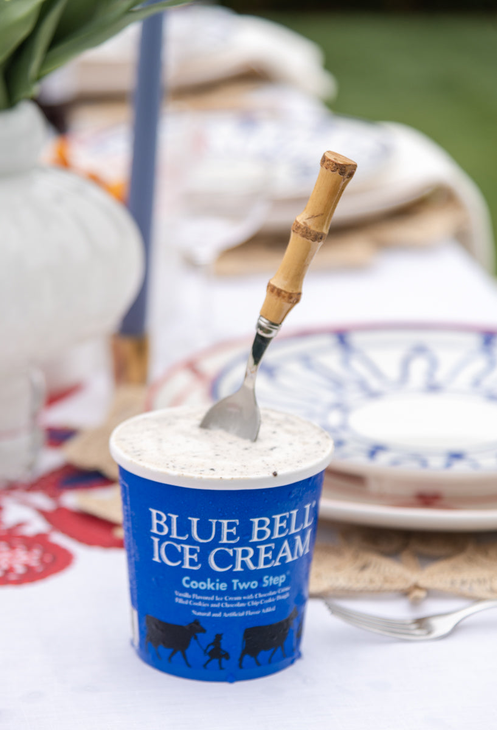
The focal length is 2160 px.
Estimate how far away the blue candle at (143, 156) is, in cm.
120.6
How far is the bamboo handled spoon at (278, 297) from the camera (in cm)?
90.6
